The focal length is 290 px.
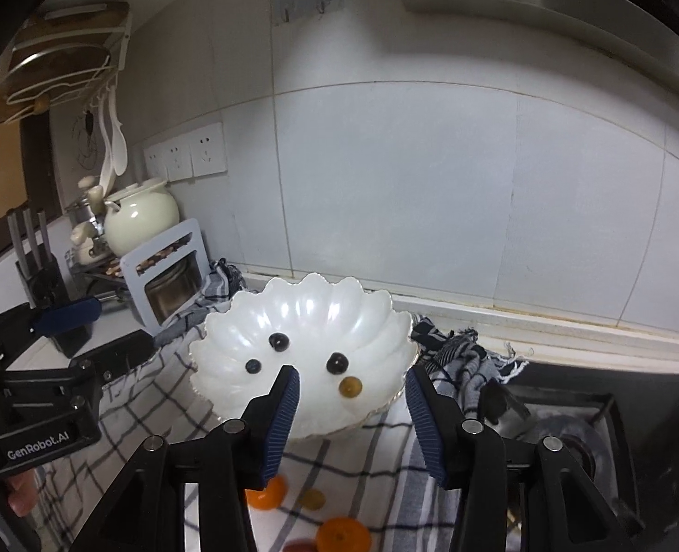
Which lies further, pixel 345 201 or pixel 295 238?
pixel 295 238

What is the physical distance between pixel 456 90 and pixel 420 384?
0.34 m

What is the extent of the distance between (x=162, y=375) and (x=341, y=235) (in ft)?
1.15

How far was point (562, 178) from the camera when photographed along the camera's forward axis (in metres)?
0.27

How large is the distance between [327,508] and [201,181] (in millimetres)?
549

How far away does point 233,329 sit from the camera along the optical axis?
39.1cm

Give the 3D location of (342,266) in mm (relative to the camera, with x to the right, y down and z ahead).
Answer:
(4, -15, 463)

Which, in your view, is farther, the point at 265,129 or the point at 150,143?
the point at 150,143

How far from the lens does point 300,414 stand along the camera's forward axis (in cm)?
30.1

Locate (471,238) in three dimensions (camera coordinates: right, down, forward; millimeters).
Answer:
(181, -54, 362)

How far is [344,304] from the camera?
0.44m

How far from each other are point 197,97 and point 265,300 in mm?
390

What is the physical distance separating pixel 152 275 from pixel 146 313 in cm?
6.4

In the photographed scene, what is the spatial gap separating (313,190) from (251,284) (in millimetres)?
225

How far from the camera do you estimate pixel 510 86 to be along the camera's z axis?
0.24 m

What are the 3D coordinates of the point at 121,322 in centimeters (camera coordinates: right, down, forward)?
(-48.8, 9.3, 49.2)

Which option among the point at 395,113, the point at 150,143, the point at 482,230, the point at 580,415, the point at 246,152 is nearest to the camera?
the point at 580,415

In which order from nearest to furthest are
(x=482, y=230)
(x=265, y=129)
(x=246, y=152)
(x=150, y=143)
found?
(x=482, y=230)
(x=265, y=129)
(x=246, y=152)
(x=150, y=143)

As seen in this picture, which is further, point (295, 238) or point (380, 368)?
point (295, 238)

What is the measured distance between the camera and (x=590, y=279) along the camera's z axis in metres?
0.31

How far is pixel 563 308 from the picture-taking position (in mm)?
345

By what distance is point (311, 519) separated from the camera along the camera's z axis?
19.5cm

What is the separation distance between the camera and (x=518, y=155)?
0.28 m
